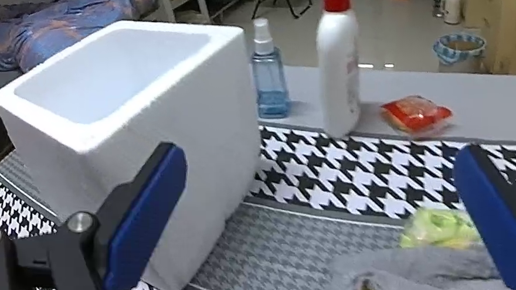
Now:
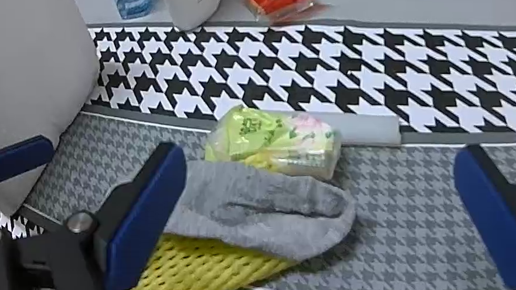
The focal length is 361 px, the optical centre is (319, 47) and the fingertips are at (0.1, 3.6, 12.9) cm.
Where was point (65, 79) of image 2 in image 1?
[238, 173]
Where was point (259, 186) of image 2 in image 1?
[457, 261]
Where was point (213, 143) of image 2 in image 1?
[411, 233]
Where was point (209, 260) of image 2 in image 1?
out of view
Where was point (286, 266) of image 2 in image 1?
out of view
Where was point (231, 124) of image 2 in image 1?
[424, 219]
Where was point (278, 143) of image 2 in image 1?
[463, 232]
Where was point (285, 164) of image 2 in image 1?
[470, 245]
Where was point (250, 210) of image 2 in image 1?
[446, 279]
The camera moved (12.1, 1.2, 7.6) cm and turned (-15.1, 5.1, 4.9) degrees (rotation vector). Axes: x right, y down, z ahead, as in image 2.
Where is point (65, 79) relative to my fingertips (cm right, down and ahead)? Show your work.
In image 1: (238, 173)
Lens distortion: too large to triangulate
Depth ~ 25.3 cm
Right of the camera ~ -21.7 cm
Down from the camera ~ 2.7 cm
Offset = (right, down, depth) - fingertips = (-21.7, 2.7, 25.3) - (0.1, 3.6, 12.9) = (-21.8, -0.9, 12.4) cm
Would closing now pinch that exact spot? no
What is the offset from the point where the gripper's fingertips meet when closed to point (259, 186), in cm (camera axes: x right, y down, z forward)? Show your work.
In image 1: (457, 261)
Lens distortion: too large to triangulate
Depth ~ 17.6 cm
Right of the camera ~ -3.1 cm
Down from the camera ~ 7.2 cm
Offset = (right, down, depth) - fingertips = (-3.1, 7.2, 17.6) - (0.1, 3.6, 12.9) = (-3.2, 3.6, 4.7) cm
Would closing now pinch that exact spot? no
